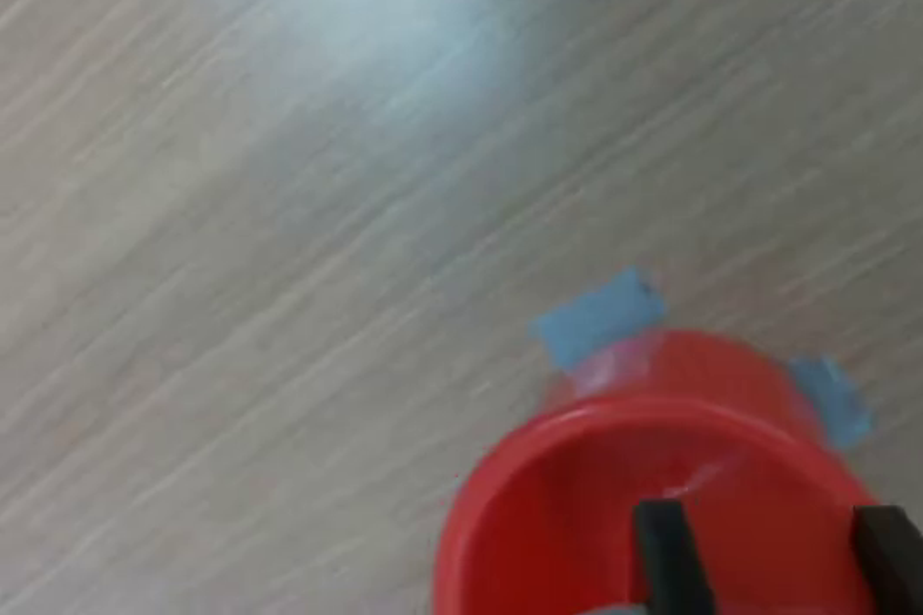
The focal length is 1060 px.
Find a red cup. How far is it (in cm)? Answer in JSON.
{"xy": [688, 417], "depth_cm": 20.8}
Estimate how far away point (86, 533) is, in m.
0.32
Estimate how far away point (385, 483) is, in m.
0.30
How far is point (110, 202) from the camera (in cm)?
29.7
